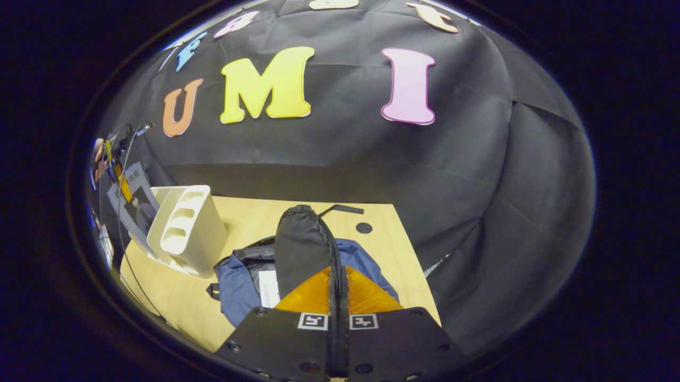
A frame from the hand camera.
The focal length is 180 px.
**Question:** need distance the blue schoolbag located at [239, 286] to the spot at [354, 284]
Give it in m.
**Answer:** roughly 0.359m

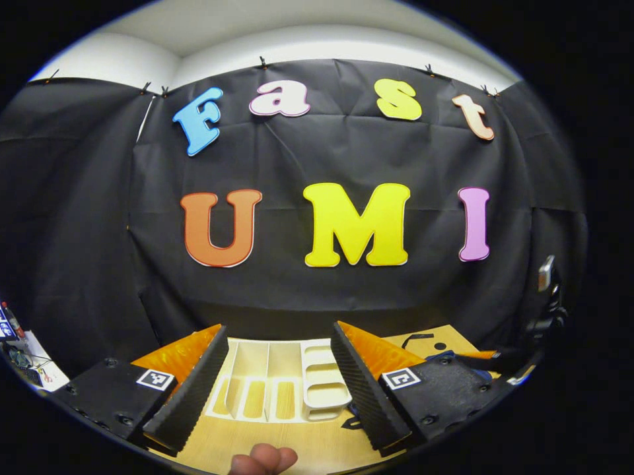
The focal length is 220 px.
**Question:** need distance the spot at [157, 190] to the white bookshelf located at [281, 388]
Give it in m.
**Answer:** roughly 0.843m

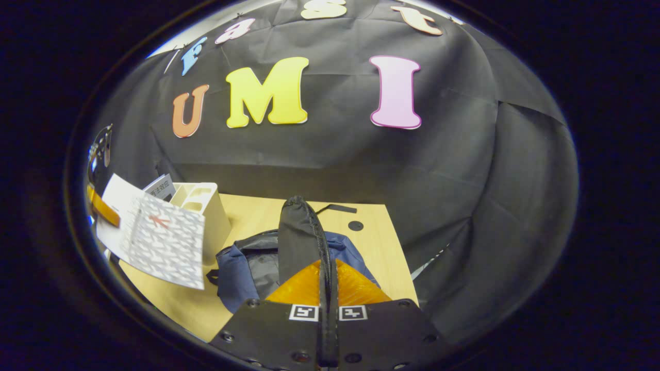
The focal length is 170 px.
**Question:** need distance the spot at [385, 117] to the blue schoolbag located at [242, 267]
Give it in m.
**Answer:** roughly 0.664m

